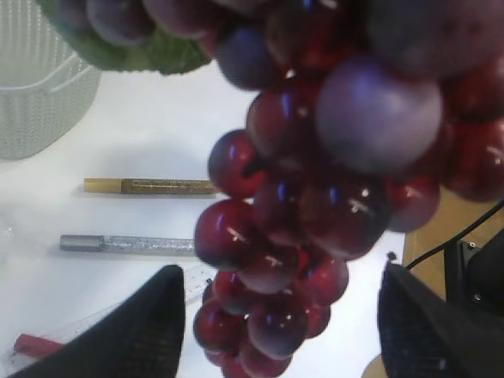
Prompt: What is the full left/right, up/down, forward/back move of the jaws toward the pen holder @ [48, 86]? Answer in millimeters.
Response: Shift 189 millimeters to the left, 24 millimeters up and 251 millimeters forward.

